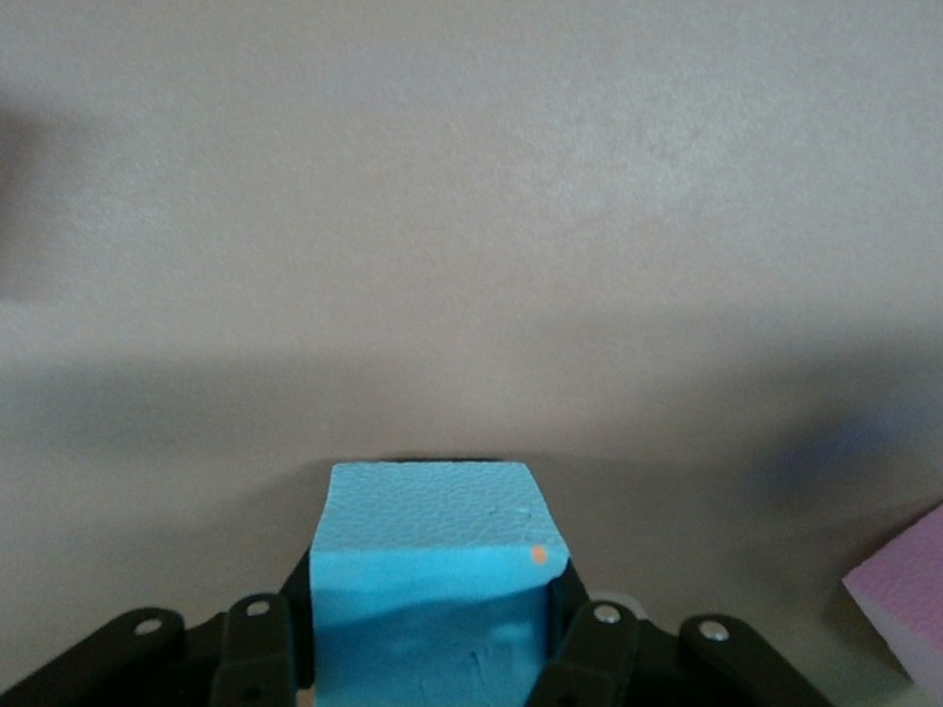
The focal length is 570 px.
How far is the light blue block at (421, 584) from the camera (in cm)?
12.6
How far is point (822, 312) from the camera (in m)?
0.202
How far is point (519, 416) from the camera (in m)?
0.197
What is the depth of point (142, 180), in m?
0.173
